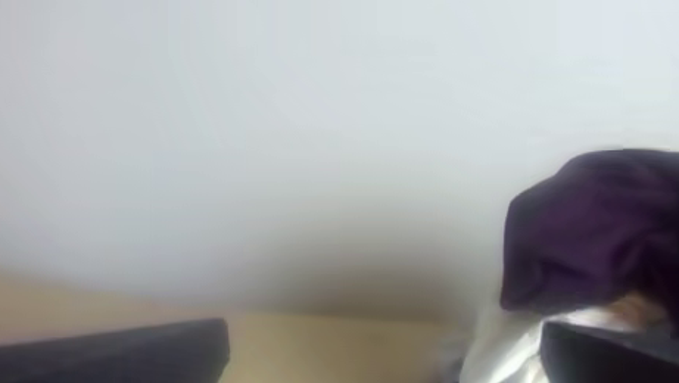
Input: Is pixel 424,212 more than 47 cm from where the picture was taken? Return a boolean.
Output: true
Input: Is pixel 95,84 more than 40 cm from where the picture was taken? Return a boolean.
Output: true
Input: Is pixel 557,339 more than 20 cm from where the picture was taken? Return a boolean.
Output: false
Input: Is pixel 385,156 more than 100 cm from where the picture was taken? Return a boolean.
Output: false
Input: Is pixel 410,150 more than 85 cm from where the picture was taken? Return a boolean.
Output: false
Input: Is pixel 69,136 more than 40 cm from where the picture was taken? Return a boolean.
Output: true
